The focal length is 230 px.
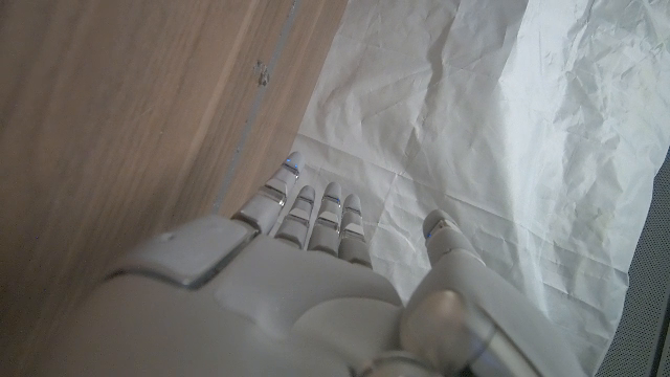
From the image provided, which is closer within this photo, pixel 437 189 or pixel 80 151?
pixel 80 151

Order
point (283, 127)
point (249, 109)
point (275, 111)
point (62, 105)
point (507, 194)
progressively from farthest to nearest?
point (507, 194)
point (283, 127)
point (275, 111)
point (249, 109)
point (62, 105)

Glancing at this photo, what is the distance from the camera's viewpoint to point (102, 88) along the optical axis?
0.342 feet

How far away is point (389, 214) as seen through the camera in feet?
1.64

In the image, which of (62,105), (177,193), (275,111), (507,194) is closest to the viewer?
(62,105)

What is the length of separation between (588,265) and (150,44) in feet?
2.58

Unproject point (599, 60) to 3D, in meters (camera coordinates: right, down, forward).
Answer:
(0.594, -0.288, 0.532)

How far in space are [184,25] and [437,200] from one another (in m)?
0.48

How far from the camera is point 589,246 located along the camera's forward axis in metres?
0.52

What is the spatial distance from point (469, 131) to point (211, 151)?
477 mm

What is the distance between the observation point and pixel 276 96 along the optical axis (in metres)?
0.32

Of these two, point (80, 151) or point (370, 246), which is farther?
point (370, 246)

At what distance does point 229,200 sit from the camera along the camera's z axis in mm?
291

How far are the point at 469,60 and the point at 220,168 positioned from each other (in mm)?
517

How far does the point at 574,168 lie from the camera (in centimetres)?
52.3

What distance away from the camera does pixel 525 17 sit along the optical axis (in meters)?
0.47

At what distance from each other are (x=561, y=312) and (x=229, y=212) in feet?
2.31

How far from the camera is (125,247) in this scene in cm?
15.1

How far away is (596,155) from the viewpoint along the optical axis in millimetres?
523

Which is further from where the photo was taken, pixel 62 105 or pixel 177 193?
pixel 177 193

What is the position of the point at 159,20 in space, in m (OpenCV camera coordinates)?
(-0.092, -0.083, 0.119)

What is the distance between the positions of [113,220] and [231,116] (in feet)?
0.41

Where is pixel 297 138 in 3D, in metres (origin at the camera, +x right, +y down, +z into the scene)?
(-0.090, -0.117, 0.508)
